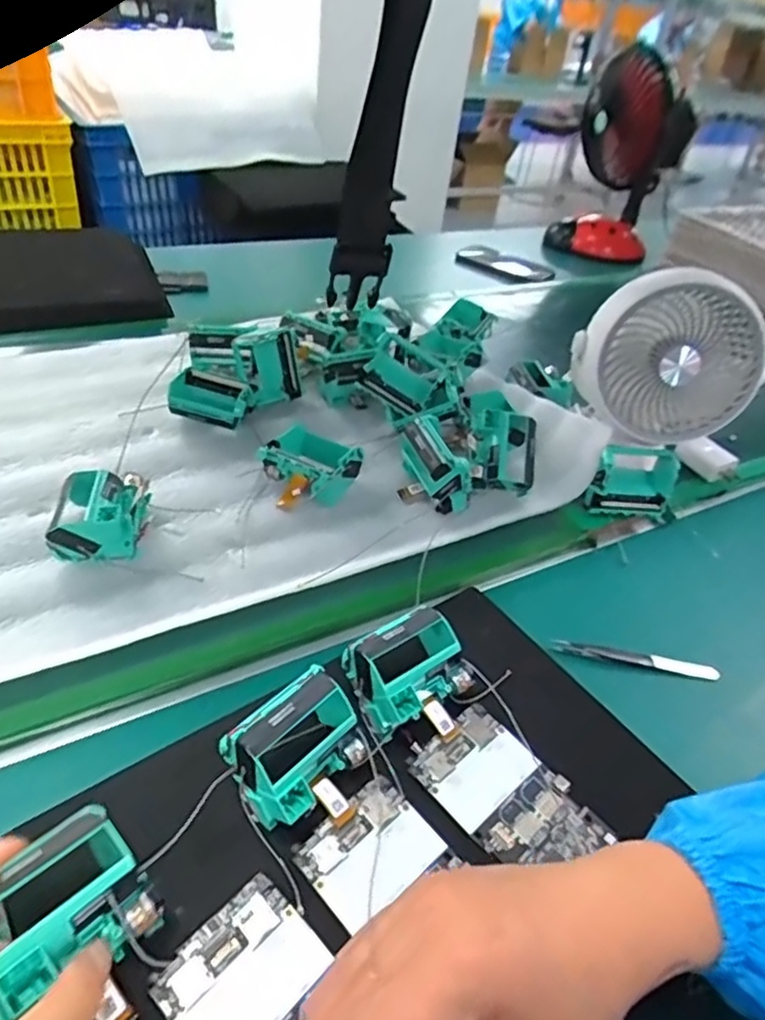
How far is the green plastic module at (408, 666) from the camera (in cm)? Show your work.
Endpoints: (358, 703), (461, 646)
Physical size ≈ 7.3 cm
Size in pixels = √((461 − 358)² + (703 − 646)²) = 118 px
Focal length ≈ 660 px
Depth = focal length × physical size ÷ size in pixels = 660 × 7.3 ÷ 118 = 40.8 cm
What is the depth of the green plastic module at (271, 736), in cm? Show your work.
Endpoints: (244, 795), (354, 709)
Physical size ≈ 7.5 cm
Size in pixels = √((354 − 244)² + (795 − 709)²) = 140 px
Depth = focal length × physical size ÷ size in pixels = 660 × 7.5 ÷ 140 = 35.4 cm
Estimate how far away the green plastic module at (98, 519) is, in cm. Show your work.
Endpoints: (51, 519), (149, 518)
Physical size ≈ 7.1 cm
Size in pixels = √((149 − 51)² + (519 − 518)²) = 98 px
Depth = focal length × physical size ÷ size in pixels = 660 × 7.1 ÷ 98 = 47.8 cm
